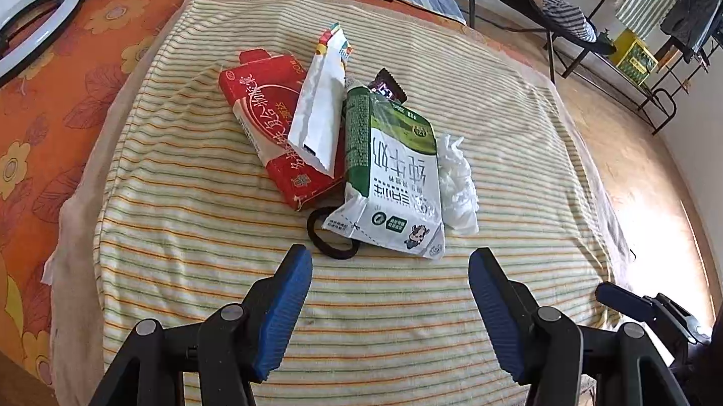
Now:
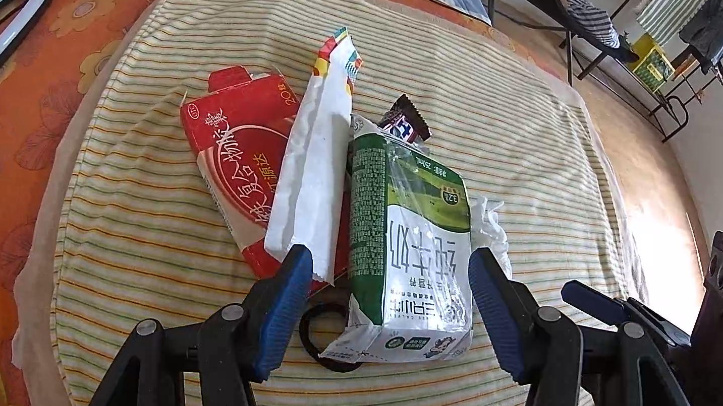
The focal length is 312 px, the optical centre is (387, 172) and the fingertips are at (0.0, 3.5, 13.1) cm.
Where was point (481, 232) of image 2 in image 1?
[446, 158]
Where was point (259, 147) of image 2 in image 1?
[279, 98]
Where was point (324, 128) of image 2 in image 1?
[325, 85]
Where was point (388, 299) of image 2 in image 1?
[372, 183]
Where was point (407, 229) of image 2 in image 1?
[386, 146]
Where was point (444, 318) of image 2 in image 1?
[417, 209]
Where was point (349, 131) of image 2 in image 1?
[344, 90]
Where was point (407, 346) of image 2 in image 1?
[389, 226]
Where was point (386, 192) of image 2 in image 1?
[370, 120]
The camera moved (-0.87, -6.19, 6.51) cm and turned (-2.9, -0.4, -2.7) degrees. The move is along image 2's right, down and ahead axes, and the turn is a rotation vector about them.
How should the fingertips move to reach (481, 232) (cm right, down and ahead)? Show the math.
In image 1: (446, 158)
Lens distortion: small
With the camera's turn undone = (446, 158) rotated by (2.9, 0.4, 2.7) degrees = (449, 145)
Disparity in y = 145 − 232 = -87 px
Pixels from centre = 145 − 172 = -27 px
Depth = (focal length × move down − pixels from centre × move ahead) / disparity = (312 × (-6.19) − (-27) × 6.51) / (-87) = (-1931.28 − (-175.77)) / (-87) = -1755.51 / (-87) = 20.2 cm
Right of the camera ≈ 6.3 cm
Down from the camera ≈ 4.1 cm
Offset = (right, down, depth) − fingertips = (6.3, 4.1, 20.2) − (0.0, 3.5, 13.1) = (6.3, 0.6, 7.1) cm
Between the fingers? no
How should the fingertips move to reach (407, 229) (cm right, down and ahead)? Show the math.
In image 1: (386, 146)
Lens distortion: small
With the camera's turn undone = (386, 146) rotated by (2.9, 0.4, 2.7) degrees = (390, 130)
Disparity in y = 130 − 229 = -99 px
Pixels from centre = 130 − 172 = -42 px
Depth = (focal length × move down − pixels from centre × move ahead) / disparity = (312 × (-6.19) − (-42) × 6.51) / (-99) = (-1931.28 − (-273.42)) / (-99) = -1657.86 / (-99) = 16.7 cm
Right of the camera = (x − centre x) × depth / focal length = (407 − 387) × 16.7 / 312 = 1.1 cm
Down from the camera = (y − centre y) × depth / focal length = (229 − 172) × 16.7 / 312 = 3.1 cm
Offset = (right, down, depth) − fingertips = (1.1, 3.1, 16.7) − (0.0, 3.5, 13.1) = (1.1, -0.4, 3.6) cm
Between the fingers? no
